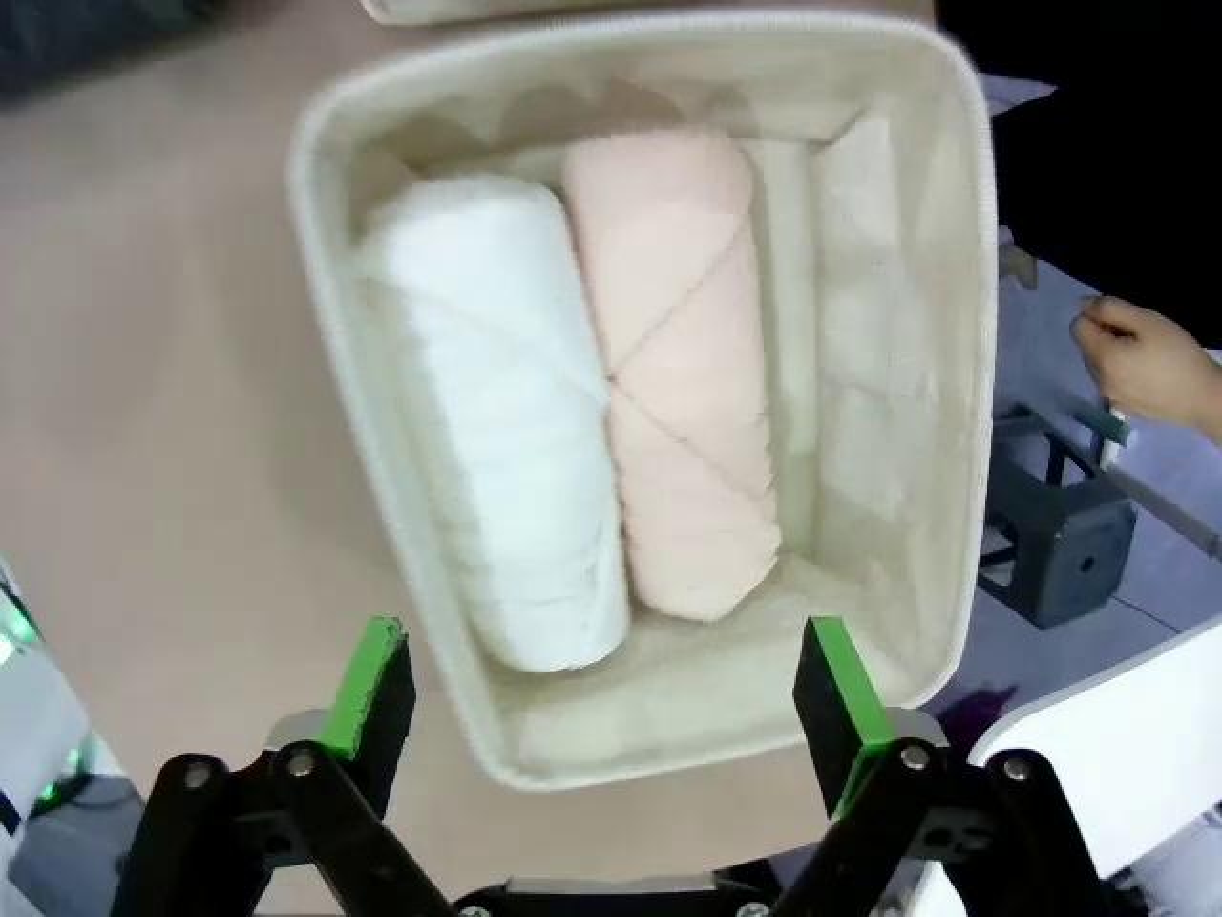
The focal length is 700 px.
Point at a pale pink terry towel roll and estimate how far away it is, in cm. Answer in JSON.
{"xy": [659, 201], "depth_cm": 23.2}
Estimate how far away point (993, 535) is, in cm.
138.6
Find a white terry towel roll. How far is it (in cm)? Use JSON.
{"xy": [468, 258], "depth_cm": 21.5}
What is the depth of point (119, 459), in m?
0.310
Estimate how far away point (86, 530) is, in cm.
32.3
